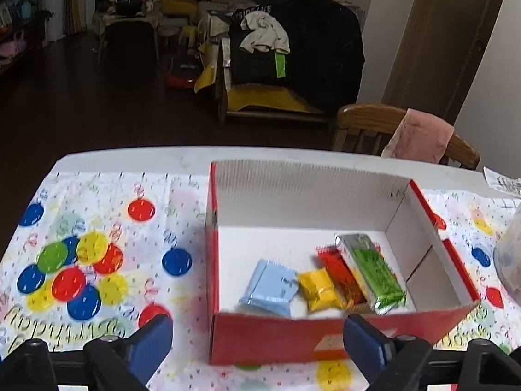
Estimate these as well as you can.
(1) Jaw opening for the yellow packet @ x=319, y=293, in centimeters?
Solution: That'd be about 3.9 centimeters.
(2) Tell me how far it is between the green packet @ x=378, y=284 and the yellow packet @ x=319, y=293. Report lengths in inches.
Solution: Straight line: 2.7 inches.
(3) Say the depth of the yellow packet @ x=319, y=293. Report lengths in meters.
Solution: Around 0.398 meters.
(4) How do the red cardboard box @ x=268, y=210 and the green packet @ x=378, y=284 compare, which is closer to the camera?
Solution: The green packet is closer.
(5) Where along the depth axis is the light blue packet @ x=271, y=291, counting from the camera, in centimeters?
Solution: 38.9 centimeters or so.
